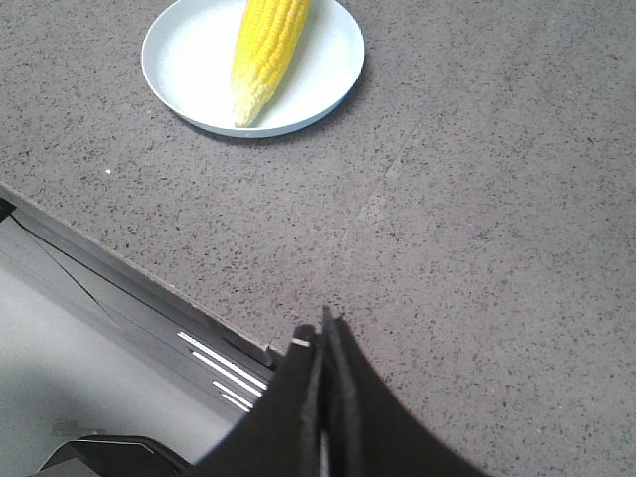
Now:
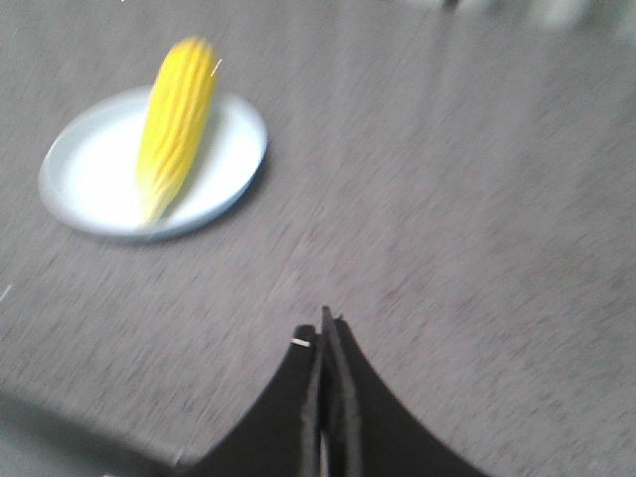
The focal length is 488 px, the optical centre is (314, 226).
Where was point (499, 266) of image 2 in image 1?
[599, 221]
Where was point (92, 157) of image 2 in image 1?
[193, 40]
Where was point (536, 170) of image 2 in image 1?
out of view
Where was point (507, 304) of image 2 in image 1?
[600, 261]
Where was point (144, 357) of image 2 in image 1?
[238, 252]
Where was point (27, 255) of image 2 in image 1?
[130, 135]
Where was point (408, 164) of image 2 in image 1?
[519, 95]
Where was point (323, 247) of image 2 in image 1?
[417, 173]
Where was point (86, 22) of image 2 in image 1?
out of view
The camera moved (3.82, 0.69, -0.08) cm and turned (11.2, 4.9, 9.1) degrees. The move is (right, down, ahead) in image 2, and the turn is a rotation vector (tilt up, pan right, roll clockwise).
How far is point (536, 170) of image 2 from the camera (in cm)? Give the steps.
In image 1: out of view, so can't triangulate
Depth by eye ≈ 45.2 cm
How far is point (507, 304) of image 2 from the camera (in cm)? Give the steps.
In image 1: (600, 261)
Lens distortion: small
Without the rotation = (600, 261) rotated by (-11.2, -4.9, -9.1) degrees = (562, 313)
Shift in x = 562 - 507 = 55 px
Pixels from centre = 562 - 314 = 248 px
Depth = (focal length × move right - pixels from centre × move ahead) / shift = (488 × 3.82 - 248 × (-0.08)) / 55 = (1864.16 - (-19.84)) / 55 = 1884 / 55 = 34.3 cm
